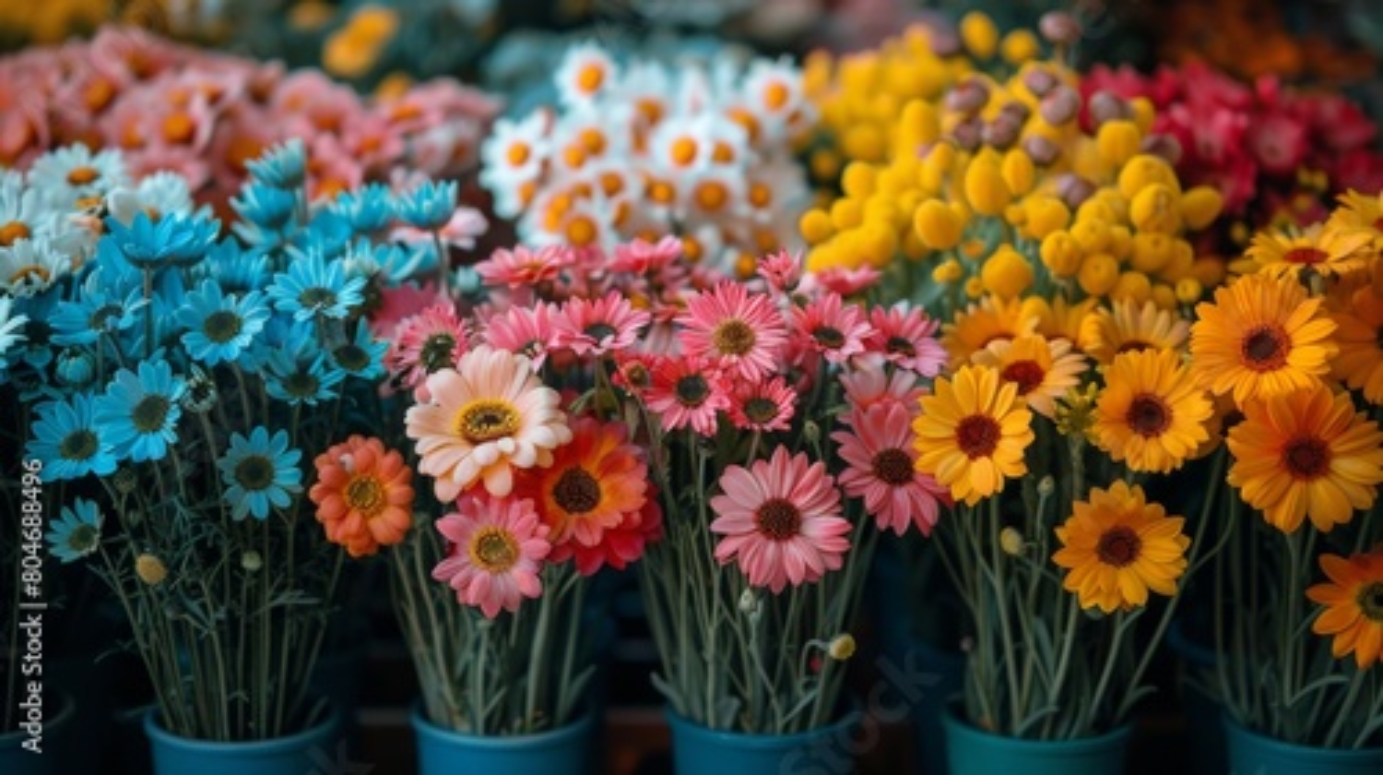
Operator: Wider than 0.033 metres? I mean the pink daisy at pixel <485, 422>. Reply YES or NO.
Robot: YES
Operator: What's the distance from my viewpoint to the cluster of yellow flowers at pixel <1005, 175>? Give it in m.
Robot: 1.34
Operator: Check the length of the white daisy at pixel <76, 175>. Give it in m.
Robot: 0.06
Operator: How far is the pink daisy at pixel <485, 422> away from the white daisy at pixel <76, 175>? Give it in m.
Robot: 0.38
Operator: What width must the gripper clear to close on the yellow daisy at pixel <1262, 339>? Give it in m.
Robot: 0.07
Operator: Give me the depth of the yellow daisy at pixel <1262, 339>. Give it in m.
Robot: 1.16
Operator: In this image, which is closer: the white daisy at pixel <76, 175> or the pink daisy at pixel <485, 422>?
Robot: pink daisy
